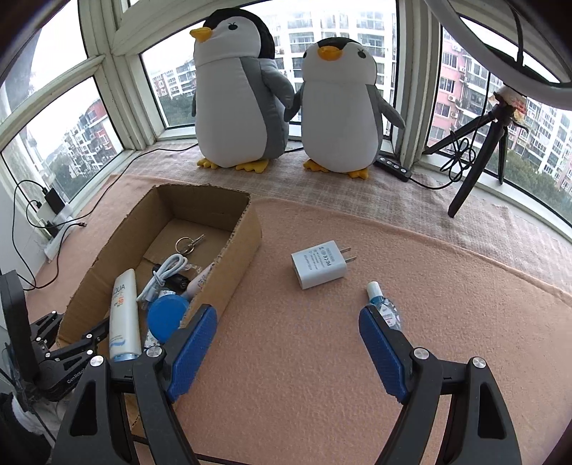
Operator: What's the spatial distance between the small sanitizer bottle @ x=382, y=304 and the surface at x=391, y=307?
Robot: 1 centimeter.
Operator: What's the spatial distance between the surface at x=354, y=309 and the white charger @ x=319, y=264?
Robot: 6 centimeters.
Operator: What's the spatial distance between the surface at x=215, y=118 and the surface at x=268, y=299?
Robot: 29 centimeters.
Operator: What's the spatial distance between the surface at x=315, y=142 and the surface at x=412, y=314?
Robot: 26 centimeters.
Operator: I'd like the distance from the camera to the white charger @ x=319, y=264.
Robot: 21 centimeters.
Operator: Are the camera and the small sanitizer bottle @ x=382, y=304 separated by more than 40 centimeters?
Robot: No.
